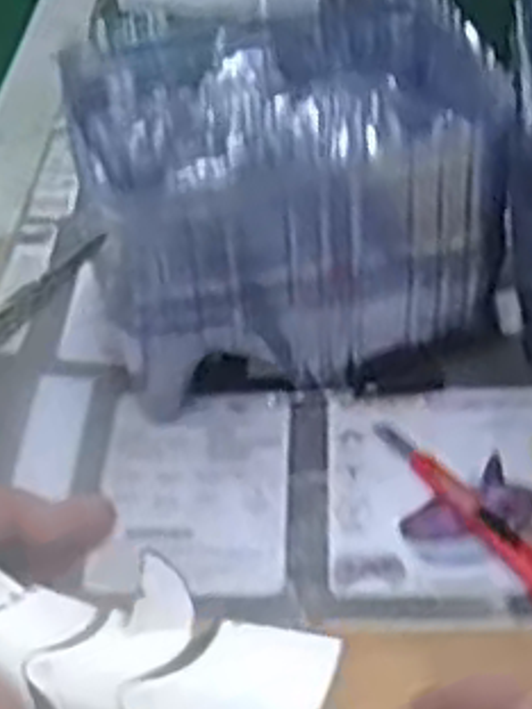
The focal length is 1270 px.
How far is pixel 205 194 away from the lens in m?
0.570

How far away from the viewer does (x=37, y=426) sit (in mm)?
651

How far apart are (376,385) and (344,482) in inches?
2.59

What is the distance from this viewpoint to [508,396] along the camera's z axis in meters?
0.652

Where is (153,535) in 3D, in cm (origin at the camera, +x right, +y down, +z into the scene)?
(-5.2, 8.3, 59.5)

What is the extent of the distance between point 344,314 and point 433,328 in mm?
46

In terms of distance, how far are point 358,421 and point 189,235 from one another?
0.137 m

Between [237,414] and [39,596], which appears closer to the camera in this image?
[39,596]

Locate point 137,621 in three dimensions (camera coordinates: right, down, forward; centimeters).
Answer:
(-3.1, 6.3, 30.8)

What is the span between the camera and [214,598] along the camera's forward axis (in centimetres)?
56.5

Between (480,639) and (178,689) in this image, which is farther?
(480,639)

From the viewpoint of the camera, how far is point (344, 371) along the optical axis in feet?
2.152

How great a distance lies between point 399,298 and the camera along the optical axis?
2.079 feet

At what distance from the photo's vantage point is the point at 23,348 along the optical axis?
69.4 cm

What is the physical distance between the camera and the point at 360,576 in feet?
1.870

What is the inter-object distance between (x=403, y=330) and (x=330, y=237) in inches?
2.55

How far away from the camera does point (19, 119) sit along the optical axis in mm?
905

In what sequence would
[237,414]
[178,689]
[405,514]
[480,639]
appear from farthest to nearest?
[237,414]
[405,514]
[480,639]
[178,689]

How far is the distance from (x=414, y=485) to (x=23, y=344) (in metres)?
0.232

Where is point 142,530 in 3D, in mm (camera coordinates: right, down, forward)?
(-58, 81, 598)

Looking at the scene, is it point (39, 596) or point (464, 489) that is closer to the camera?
point (39, 596)

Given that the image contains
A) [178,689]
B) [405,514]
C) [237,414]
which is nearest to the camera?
[178,689]

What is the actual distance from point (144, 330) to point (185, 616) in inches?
12.53
